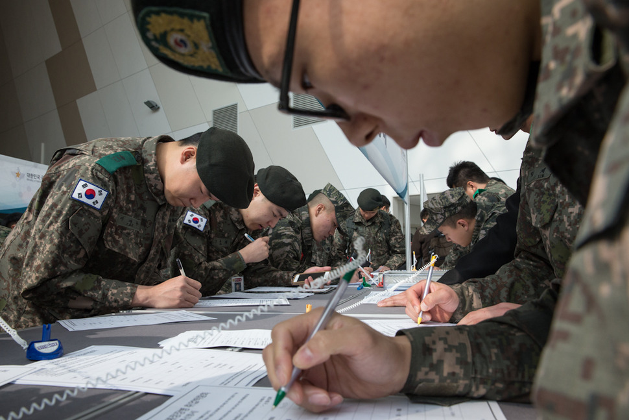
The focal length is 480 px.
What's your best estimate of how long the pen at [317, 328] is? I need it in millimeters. 137mm
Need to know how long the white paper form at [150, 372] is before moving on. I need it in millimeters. 276mm
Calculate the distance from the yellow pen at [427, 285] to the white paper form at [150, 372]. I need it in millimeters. 485mm
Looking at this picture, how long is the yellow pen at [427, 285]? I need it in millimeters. 123mm
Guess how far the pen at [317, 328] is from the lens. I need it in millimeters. 429mm
